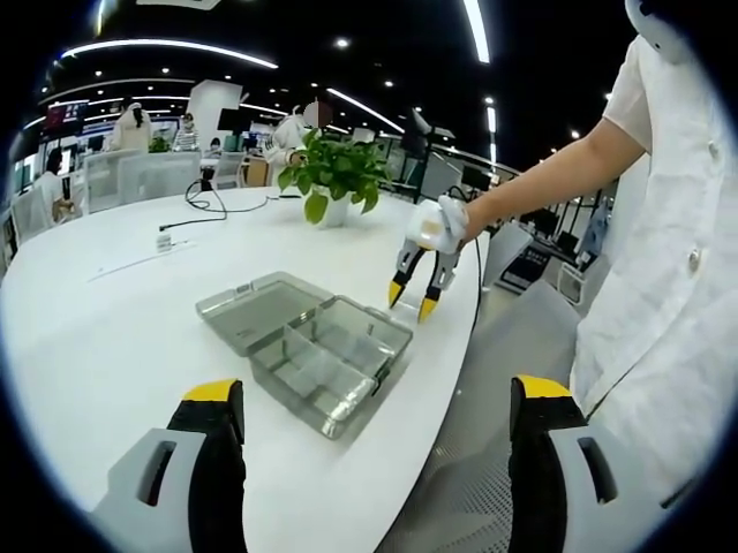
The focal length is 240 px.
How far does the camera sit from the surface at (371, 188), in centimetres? about 71.6 centimetres
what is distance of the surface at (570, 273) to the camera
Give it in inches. about 71.8 inches
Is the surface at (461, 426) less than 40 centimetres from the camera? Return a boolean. true
